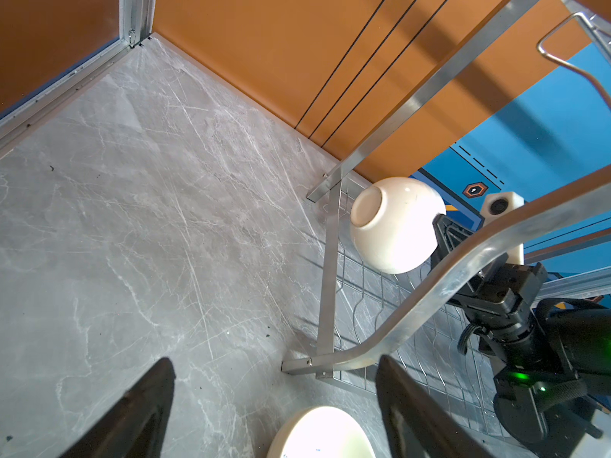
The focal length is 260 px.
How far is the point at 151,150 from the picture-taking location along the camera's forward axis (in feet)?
1.052

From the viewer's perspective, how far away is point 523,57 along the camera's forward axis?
43.3 centimetres

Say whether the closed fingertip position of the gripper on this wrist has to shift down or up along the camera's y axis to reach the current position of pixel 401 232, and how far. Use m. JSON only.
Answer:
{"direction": "up", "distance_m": 0.046}

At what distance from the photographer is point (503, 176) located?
23.32 inches

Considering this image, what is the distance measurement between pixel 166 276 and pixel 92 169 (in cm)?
14.4

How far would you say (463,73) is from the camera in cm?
45.5

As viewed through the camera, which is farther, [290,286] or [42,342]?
[290,286]

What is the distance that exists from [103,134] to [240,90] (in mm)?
293

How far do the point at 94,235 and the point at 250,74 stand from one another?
392 millimetres

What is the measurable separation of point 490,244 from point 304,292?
0.240m

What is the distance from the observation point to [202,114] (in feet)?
1.309

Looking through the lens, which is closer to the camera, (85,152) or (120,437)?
(120,437)

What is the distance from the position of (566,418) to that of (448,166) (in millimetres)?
433

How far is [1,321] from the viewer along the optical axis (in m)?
0.182

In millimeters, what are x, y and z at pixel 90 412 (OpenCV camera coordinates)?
(-177, 141, 193)

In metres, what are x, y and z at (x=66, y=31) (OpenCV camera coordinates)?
(-0.314, -0.244, 0.299)

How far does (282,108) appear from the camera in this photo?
1.738 ft

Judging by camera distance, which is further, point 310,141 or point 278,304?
point 310,141

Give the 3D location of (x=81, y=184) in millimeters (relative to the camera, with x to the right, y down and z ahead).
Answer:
(-246, -45, 255)

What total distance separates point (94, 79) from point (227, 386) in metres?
0.408

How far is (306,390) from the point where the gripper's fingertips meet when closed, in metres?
0.252

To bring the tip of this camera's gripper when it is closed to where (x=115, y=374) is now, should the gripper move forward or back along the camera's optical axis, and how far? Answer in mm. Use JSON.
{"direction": "forward", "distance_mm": 117}

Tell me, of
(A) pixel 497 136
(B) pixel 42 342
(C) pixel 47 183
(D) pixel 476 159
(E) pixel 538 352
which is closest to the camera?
(B) pixel 42 342

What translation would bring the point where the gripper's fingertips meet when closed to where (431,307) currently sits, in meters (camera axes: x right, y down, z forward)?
(0.098, 0.003, 0.098)

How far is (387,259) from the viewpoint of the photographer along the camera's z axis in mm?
315

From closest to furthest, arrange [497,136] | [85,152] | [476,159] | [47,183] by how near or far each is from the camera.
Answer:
[47,183]
[85,152]
[497,136]
[476,159]

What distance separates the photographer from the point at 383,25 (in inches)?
16.34
